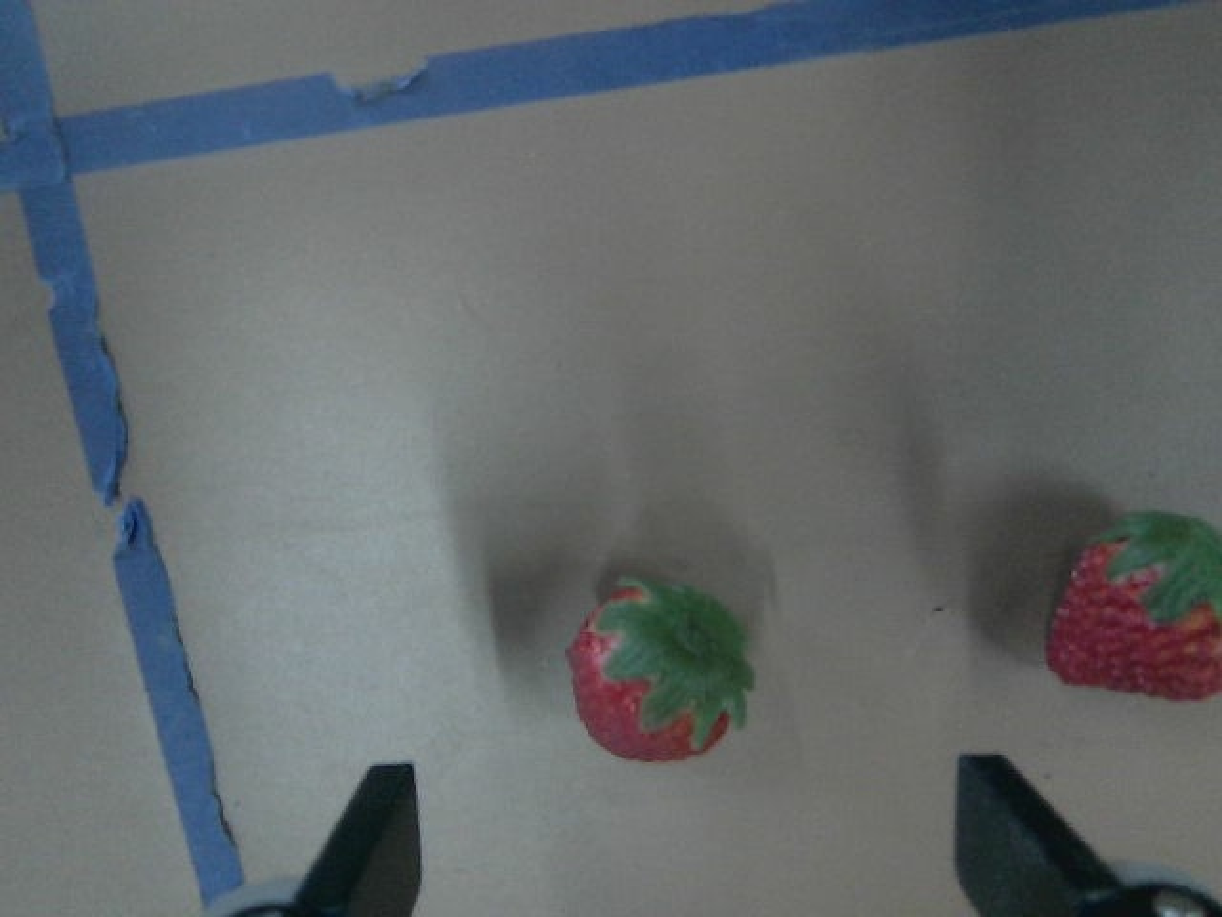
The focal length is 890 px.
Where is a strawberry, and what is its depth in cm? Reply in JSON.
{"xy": [663, 677], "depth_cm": 15.0}
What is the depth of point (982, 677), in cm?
17.8
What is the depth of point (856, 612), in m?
0.17
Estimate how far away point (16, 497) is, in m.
0.17
